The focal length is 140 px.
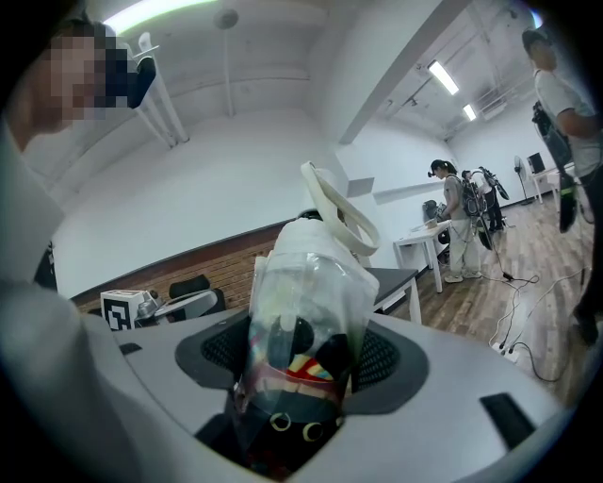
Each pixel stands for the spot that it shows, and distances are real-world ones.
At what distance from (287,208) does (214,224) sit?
75.5 centimetres

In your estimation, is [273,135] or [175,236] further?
[273,135]

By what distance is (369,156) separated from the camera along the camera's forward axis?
1870 mm

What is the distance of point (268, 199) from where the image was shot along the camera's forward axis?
1.42m

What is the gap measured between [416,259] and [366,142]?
2.08m

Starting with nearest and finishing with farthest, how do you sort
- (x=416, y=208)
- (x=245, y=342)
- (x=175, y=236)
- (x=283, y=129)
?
(x=245, y=342) < (x=175, y=236) < (x=283, y=129) < (x=416, y=208)

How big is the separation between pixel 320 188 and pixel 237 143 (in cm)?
189.0

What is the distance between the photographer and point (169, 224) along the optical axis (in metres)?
1.12

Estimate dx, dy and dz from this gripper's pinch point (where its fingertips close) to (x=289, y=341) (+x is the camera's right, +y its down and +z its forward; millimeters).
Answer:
(1, -5, -47)

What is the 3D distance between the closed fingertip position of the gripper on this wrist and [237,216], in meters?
1.39

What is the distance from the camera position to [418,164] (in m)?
2.23

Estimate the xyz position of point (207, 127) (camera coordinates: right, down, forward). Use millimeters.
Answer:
(-1213, -1455, 1352)

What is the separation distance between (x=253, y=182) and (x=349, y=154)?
1.15 m

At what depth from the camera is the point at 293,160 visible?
5.071 feet

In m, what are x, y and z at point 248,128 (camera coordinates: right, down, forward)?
(-0.680, -1.424, 1.480)

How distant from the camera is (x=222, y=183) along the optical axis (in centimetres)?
131.9

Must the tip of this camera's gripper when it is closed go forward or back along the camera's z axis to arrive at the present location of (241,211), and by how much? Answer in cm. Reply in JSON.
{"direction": "forward", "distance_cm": 122.7}

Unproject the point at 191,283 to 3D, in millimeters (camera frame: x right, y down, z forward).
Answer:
(-968, 382, 1043)

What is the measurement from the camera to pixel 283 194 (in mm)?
1458

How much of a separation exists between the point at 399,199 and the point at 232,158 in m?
2.56

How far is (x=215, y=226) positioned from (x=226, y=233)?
134mm

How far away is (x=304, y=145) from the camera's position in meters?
1.62

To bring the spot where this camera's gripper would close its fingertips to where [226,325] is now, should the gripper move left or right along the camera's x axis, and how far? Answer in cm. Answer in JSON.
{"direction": "left", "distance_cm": 3.1}

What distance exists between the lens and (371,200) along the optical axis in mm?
1657

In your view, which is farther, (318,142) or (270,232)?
(318,142)

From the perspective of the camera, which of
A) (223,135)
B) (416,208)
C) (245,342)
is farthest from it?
(416,208)

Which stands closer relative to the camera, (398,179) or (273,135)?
(273,135)
